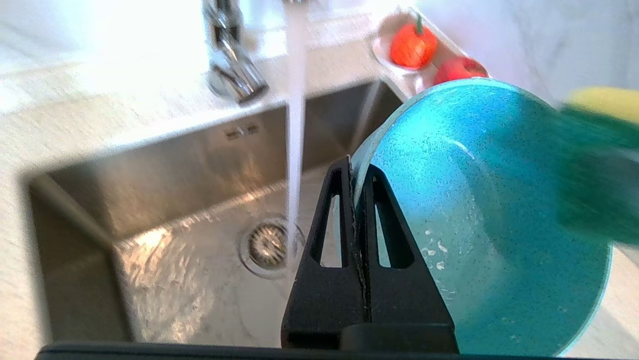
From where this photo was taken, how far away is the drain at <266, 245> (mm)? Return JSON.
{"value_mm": 569}
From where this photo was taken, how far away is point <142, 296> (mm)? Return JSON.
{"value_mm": 495}
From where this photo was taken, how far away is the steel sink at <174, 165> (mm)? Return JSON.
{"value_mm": 452}
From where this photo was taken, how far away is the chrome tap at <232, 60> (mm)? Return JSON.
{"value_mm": 364}
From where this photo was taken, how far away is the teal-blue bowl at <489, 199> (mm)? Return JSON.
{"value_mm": 161}
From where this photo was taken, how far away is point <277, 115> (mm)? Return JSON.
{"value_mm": 476}
